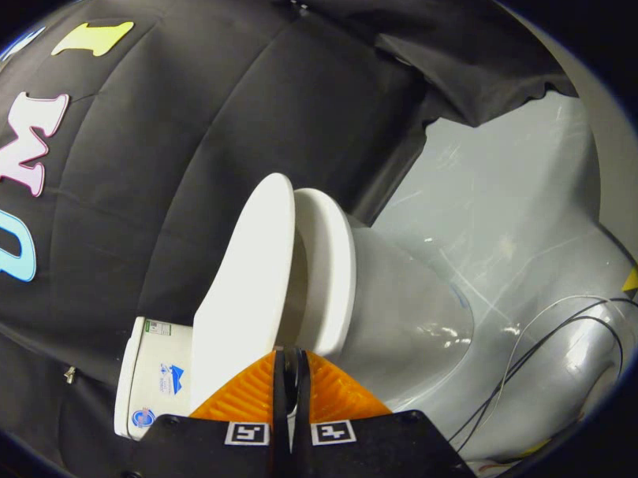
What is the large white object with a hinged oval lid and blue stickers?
It is a toilet.
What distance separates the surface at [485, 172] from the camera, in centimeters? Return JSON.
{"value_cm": 56.7}
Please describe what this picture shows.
A gripper with orange fingers is positioned near a white toilet with a partly raised lid, which stands on a shiny grey floor before a black covering decorated with colourful letters, with thin cables lying nearby.
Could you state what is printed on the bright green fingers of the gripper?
The fingers are orange, not green.
